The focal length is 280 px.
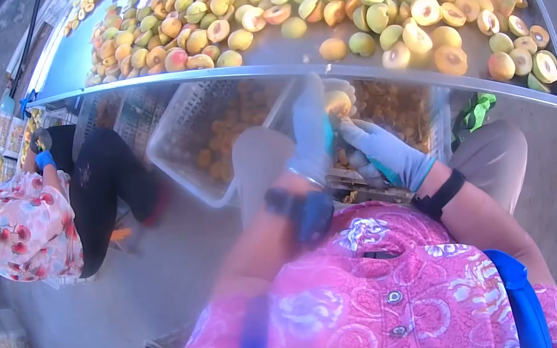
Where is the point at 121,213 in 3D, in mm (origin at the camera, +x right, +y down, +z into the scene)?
(-756, 186, 1154)

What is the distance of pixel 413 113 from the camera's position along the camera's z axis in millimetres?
692

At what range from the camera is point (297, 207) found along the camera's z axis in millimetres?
363

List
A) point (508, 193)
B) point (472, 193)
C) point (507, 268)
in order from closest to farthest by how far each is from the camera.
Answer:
point (507, 268) → point (472, 193) → point (508, 193)

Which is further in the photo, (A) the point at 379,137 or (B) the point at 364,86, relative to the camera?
(B) the point at 364,86

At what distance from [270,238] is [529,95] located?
538 mm

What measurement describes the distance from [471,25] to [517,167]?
33.8 cm

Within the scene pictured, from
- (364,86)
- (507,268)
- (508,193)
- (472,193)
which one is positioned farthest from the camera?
(364,86)

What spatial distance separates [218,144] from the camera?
0.961 metres

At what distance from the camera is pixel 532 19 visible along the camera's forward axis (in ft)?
1.216

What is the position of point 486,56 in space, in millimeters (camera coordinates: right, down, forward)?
(425, -247, 411)

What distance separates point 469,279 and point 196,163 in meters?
0.939

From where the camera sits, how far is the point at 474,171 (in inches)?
15.73

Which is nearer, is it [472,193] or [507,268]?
[507,268]

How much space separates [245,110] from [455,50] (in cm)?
67.8

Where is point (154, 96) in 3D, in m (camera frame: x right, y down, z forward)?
(-0.551, -0.331, 1.088)

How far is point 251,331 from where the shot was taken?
209 mm

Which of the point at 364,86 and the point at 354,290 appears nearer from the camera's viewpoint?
the point at 354,290

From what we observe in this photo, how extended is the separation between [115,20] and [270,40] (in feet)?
2.235

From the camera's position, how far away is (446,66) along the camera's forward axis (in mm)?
405

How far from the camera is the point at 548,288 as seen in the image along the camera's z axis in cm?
16.1

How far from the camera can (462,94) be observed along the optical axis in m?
0.534

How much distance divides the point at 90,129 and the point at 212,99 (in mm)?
727
